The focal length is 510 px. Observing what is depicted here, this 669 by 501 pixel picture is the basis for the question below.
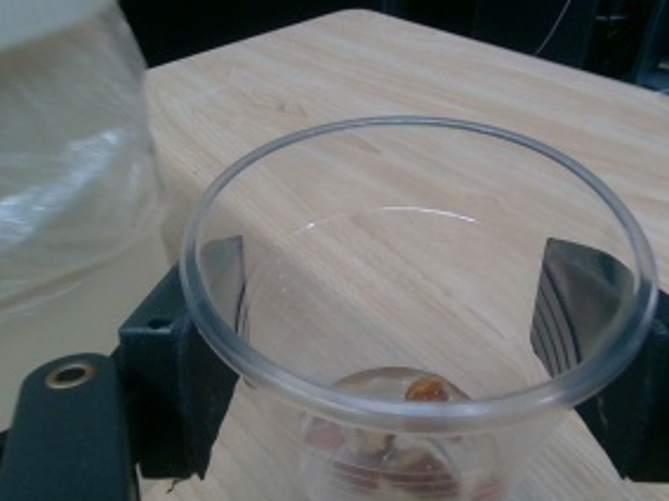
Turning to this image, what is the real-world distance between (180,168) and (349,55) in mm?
202

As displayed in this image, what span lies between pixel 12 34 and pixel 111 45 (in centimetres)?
1.7

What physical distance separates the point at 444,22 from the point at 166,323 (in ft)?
4.869

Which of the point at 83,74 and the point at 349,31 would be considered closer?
the point at 83,74

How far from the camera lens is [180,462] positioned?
7.5cm

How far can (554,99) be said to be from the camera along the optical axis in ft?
1.162

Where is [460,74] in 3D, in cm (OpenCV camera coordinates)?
(9.8, -13.7, 39.5)

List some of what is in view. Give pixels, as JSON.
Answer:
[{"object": "clear plastic cup", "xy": [418, 128]}]

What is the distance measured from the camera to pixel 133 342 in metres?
0.070

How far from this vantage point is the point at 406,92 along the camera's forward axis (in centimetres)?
37.2

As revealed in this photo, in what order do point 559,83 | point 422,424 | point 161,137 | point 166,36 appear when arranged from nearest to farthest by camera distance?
point 422,424 → point 161,137 → point 559,83 → point 166,36

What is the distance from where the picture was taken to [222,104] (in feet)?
1.222

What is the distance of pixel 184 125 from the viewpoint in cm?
35.0

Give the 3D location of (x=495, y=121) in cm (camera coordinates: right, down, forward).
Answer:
(10.6, -8.5, 33.4)

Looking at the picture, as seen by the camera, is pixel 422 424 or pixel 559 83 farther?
pixel 559 83

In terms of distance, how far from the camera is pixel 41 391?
0.063m

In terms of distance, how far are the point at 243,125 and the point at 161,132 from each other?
0.055m

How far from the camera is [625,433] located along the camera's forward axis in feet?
0.245
